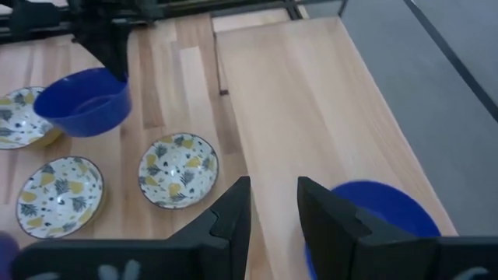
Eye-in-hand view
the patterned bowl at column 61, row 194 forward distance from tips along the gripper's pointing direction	10 inches.
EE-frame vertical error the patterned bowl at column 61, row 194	Down 6 inches.
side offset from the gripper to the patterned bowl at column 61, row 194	Left 12 inches.
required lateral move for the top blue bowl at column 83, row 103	Left.
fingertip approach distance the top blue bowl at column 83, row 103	11 inches.
